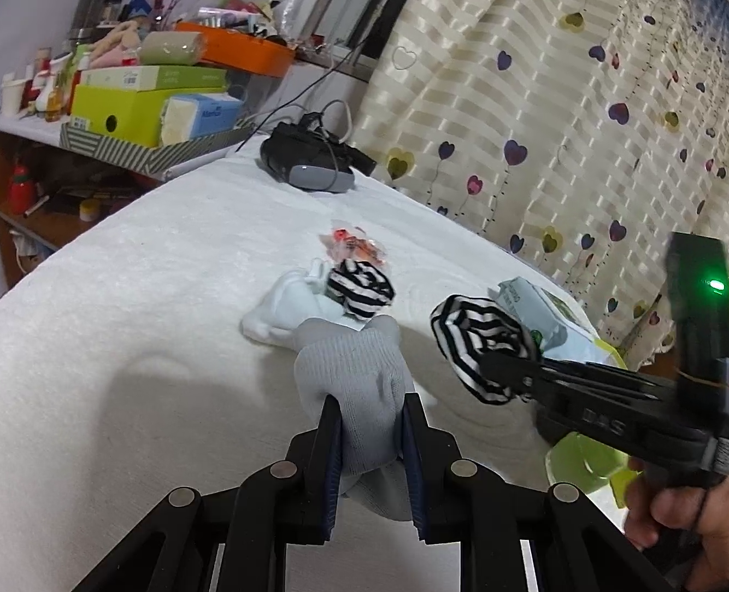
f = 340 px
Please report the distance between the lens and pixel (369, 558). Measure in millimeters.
129

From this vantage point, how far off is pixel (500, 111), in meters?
0.666

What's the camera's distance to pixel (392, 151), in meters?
0.706

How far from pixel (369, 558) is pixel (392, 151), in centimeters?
73.6

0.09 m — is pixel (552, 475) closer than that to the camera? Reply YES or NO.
NO.

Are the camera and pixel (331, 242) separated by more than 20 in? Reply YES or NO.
NO.

